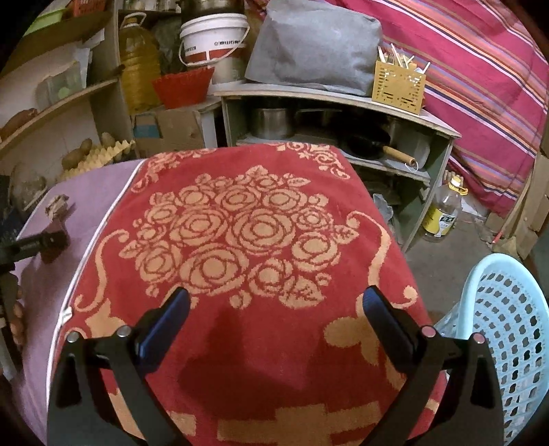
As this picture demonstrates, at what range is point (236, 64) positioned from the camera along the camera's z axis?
67.6 centimetres

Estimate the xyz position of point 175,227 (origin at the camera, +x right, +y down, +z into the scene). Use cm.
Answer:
(-10.5, 0.3, 20.5)

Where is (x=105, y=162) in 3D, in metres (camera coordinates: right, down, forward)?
(-0.560, -0.206, 0.503)

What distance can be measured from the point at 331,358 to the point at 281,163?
0.25 m

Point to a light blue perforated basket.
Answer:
(507, 329)

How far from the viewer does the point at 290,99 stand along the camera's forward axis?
0.67 meters

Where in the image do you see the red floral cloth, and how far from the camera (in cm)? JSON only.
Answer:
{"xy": [240, 233], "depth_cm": 19.8}

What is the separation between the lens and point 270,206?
0.739 ft

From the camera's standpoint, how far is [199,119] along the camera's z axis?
509mm

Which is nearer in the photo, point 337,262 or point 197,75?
point 337,262

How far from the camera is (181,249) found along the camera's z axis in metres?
0.18

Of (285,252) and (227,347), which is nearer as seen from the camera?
(227,347)

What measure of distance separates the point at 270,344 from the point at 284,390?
3.4 cm

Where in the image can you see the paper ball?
(57, 203)

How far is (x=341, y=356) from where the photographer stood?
0.12 metres

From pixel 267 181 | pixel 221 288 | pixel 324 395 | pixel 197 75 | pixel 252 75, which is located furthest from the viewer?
pixel 252 75

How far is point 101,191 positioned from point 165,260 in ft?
0.75

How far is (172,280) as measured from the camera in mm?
159

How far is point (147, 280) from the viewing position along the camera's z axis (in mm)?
157

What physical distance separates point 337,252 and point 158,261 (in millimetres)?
163

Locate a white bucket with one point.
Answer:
[213, 37]
